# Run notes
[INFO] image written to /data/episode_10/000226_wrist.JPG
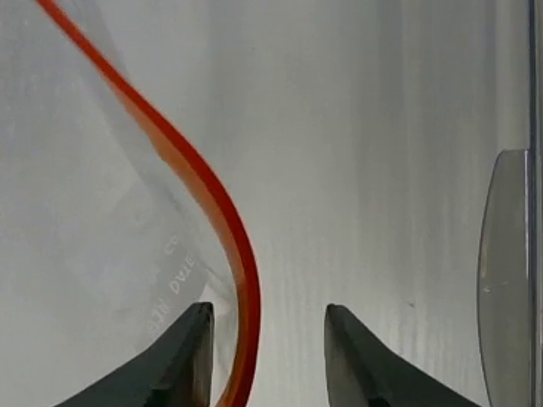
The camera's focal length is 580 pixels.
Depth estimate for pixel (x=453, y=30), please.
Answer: I'd say 241 mm.
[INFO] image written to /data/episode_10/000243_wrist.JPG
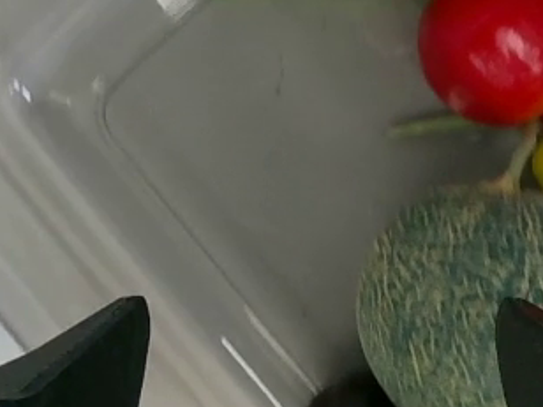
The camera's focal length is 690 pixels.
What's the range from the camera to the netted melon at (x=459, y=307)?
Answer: 246 mm or so.
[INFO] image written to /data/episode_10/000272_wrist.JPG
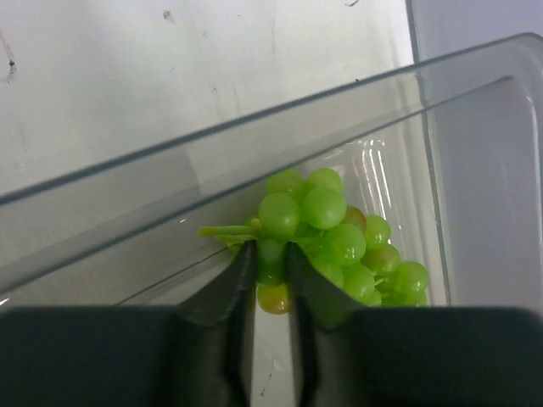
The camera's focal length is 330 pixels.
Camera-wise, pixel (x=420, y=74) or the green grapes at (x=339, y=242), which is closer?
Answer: The green grapes at (x=339, y=242) sits closer.
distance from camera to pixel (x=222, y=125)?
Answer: About 155 mm from the camera.
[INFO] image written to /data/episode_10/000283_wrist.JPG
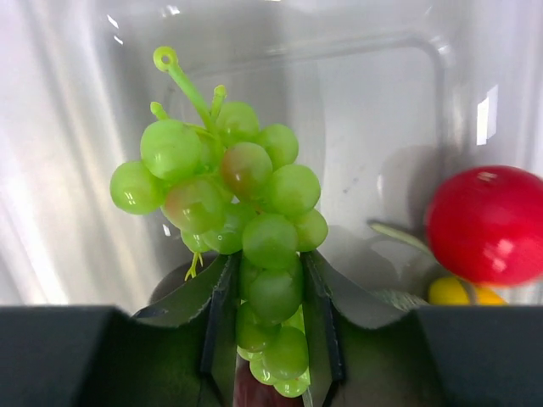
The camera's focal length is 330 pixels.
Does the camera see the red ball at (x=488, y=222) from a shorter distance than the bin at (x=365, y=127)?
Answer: Yes.
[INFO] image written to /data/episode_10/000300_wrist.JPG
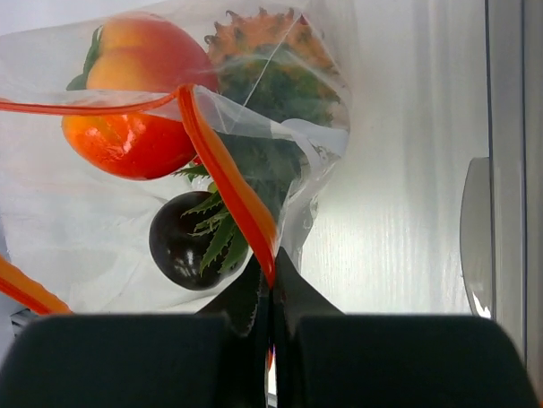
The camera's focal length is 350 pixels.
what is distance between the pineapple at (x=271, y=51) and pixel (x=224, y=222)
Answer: Just about 150 mm.
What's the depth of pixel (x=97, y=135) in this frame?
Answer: Its depth is about 179 mm.
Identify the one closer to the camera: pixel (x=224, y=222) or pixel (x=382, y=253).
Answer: Pixel (x=224, y=222) is closer.
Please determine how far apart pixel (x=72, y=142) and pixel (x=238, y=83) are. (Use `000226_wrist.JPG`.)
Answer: It comes to 90 mm.
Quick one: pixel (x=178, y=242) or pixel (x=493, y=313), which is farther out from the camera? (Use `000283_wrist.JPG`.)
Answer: I'd go with pixel (x=178, y=242).
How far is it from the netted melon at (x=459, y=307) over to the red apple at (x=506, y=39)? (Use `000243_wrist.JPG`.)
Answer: It's about 116 mm.
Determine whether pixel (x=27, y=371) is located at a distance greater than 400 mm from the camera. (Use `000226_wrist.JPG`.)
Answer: No.
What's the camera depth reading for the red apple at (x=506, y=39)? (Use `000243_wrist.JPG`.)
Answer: The depth is 283 mm.
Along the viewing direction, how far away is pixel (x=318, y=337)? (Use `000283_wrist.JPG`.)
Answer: Roughly 78 mm.
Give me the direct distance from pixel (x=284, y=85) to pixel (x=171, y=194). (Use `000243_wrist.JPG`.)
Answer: About 86 mm.
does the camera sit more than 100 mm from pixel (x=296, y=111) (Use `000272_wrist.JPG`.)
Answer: Yes.
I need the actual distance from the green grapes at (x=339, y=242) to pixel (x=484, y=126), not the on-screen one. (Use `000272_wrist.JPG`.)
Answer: Roughly 207 mm in a straight line.
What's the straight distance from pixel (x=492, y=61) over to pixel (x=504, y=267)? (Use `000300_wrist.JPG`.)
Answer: Straight line: 144 mm.
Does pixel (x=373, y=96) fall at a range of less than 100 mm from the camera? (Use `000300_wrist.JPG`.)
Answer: No.
